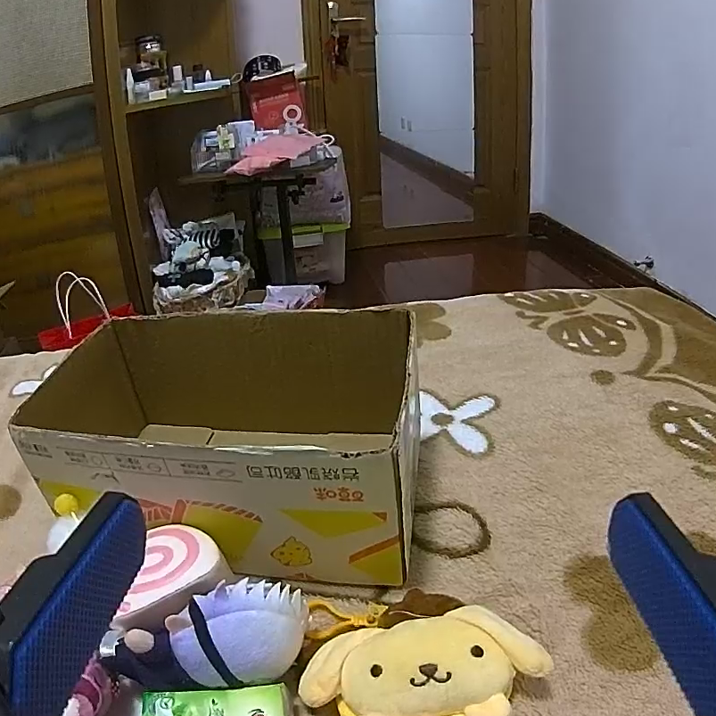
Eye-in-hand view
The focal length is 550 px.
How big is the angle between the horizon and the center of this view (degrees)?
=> Approximately 32°
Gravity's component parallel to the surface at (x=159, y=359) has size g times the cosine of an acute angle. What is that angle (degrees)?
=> Approximately 1°
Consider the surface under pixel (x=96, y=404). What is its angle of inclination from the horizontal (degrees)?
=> Approximately 89°
